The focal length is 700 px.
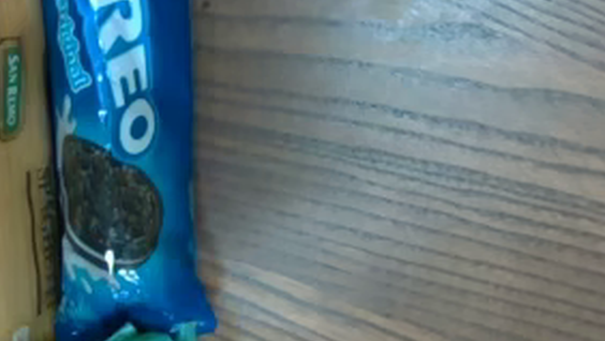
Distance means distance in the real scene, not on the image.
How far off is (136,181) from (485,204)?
13.3 cm

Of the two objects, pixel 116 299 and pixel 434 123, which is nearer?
pixel 116 299

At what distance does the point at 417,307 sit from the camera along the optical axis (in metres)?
0.28

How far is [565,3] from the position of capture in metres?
0.25

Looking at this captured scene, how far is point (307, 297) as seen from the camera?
0.28 meters

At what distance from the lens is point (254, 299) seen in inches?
11.00

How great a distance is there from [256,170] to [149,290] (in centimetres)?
6.0

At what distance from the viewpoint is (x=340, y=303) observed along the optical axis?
0.28 m

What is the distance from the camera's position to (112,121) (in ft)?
0.72

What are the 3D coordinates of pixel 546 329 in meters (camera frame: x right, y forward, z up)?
(0.100, 0.287, -0.065)

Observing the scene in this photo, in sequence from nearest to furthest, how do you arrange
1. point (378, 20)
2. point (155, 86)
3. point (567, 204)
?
point (155, 86), point (378, 20), point (567, 204)

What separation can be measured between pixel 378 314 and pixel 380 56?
0.10 metres

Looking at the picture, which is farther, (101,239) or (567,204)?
(567,204)

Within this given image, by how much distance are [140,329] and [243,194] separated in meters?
0.06

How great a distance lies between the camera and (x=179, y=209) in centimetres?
24.0

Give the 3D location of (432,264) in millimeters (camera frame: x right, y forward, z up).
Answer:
(51, 278, -37)

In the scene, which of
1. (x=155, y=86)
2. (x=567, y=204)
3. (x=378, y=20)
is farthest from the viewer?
(x=567, y=204)

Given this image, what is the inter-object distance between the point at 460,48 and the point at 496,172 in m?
0.05

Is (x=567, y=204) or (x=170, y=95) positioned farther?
(x=567, y=204)

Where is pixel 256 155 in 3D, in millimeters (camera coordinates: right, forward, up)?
(-17, 264, 6)

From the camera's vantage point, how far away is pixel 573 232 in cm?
27.6

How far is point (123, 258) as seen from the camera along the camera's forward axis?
233 millimetres
